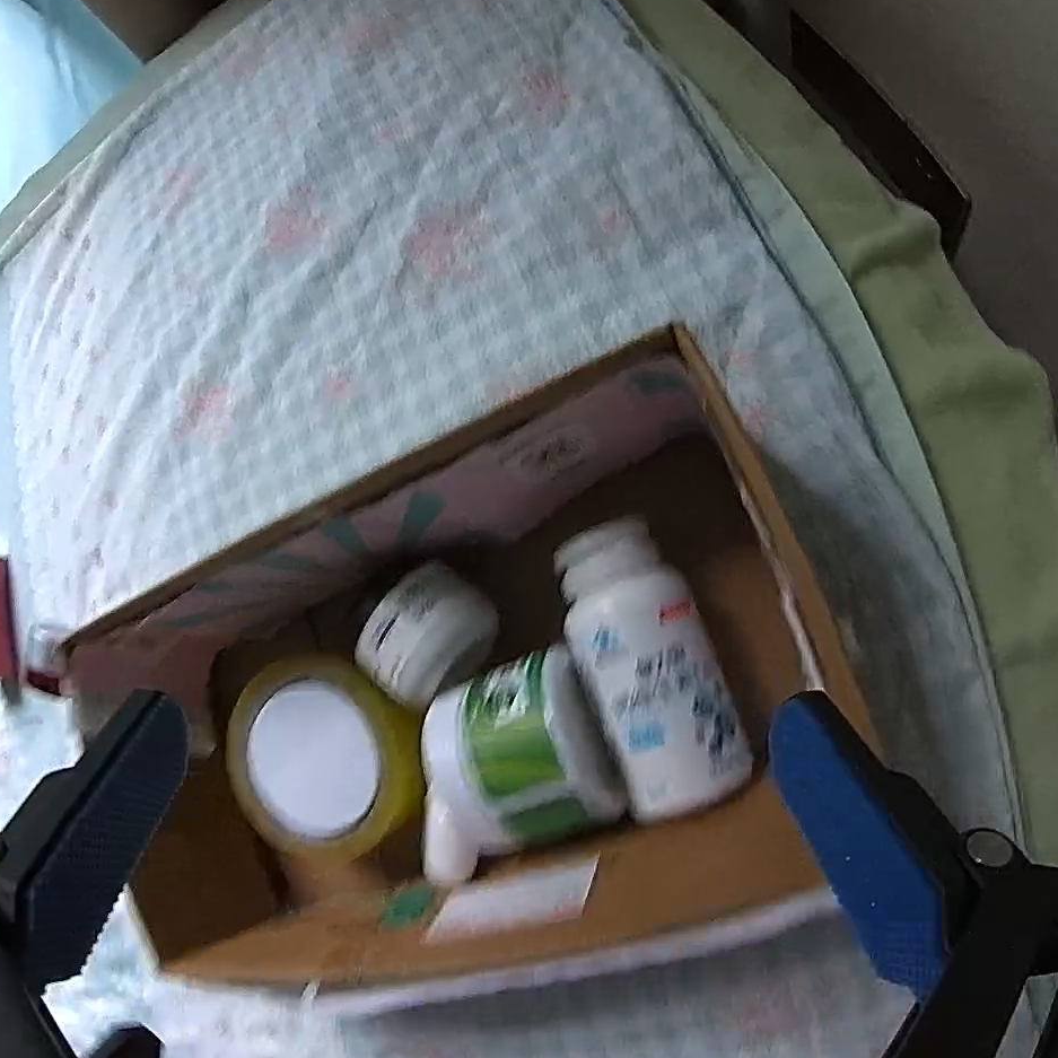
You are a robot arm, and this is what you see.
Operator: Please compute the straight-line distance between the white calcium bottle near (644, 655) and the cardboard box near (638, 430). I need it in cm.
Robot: 8.1 cm
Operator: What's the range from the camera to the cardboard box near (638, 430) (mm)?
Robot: 249 mm
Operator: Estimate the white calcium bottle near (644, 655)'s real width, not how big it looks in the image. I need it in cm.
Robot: 4.7 cm
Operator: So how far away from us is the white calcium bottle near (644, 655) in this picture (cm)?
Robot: 22.9 cm
